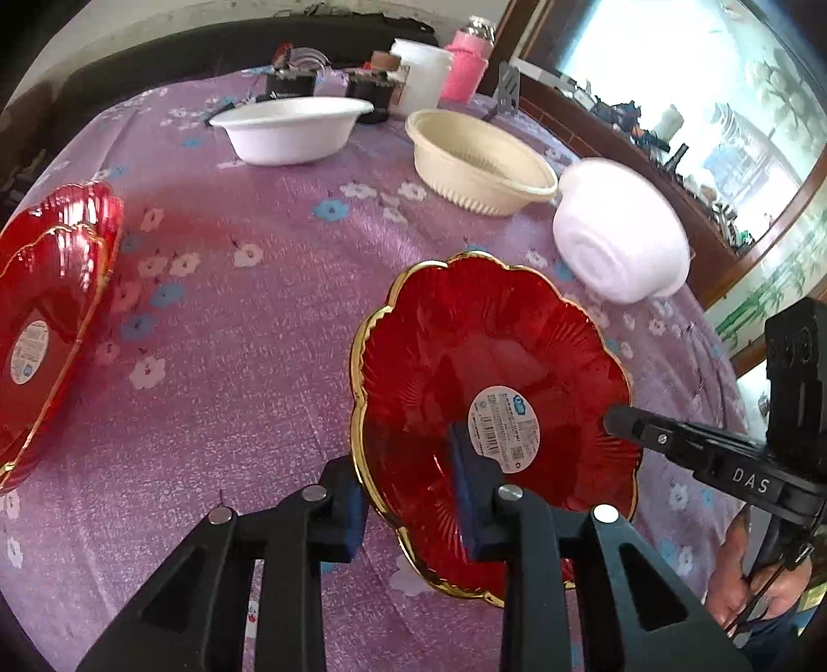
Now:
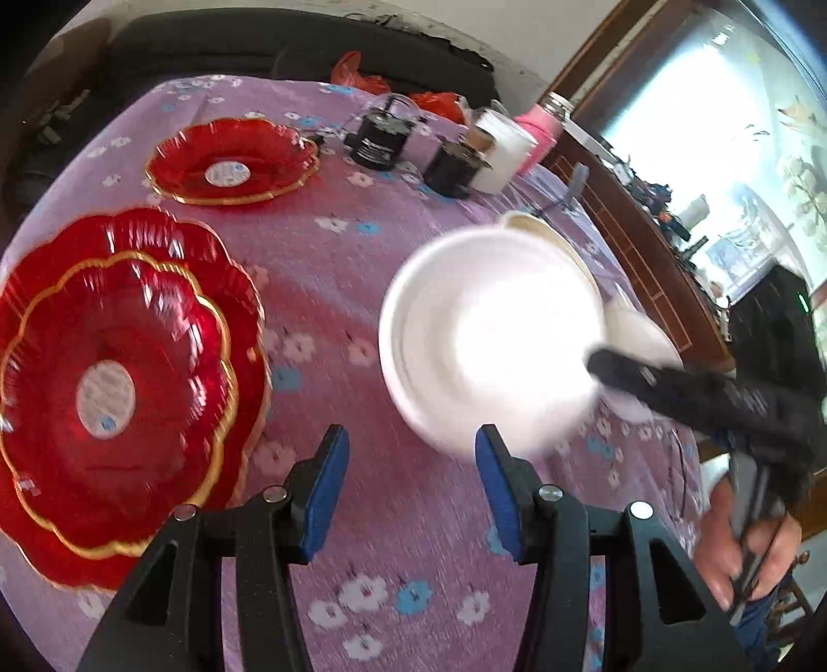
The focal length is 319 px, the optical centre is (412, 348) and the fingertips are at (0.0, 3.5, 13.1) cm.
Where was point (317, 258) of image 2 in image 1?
[212, 190]
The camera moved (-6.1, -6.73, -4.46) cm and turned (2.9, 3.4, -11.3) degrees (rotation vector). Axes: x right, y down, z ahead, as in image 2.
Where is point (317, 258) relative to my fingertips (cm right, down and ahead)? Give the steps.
In image 1: (212, 190)
Lens distortion: too large to triangulate
Depth ≈ 22.1 cm
Right of the camera ≈ -7.1 cm
Down from the camera ≈ -6.6 cm
Offset = (right, down, depth) - fingertips = (-7.1, -6.6, 22.1) - (0.0, 3.5, 13.1) = (-7.1, -10.1, 9.0) cm
Between the fingers? no
